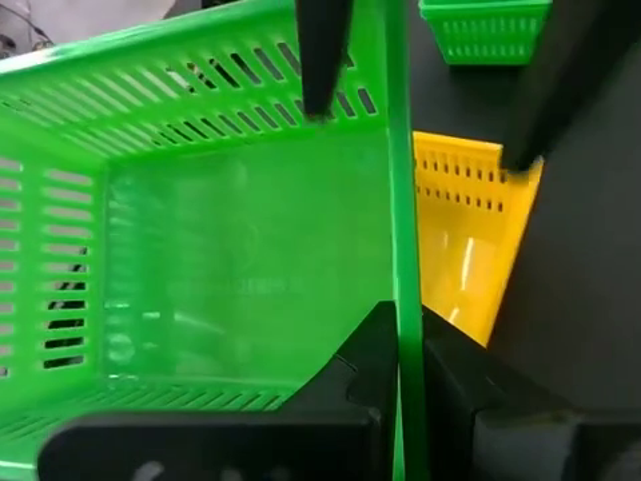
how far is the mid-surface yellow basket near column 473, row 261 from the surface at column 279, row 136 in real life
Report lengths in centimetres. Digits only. 17.0
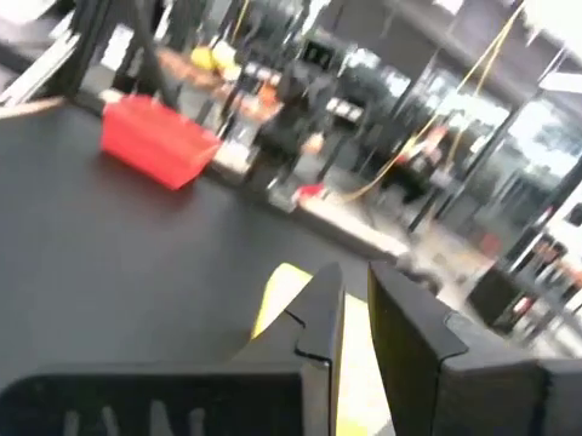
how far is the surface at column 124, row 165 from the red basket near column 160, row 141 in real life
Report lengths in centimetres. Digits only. 7.1
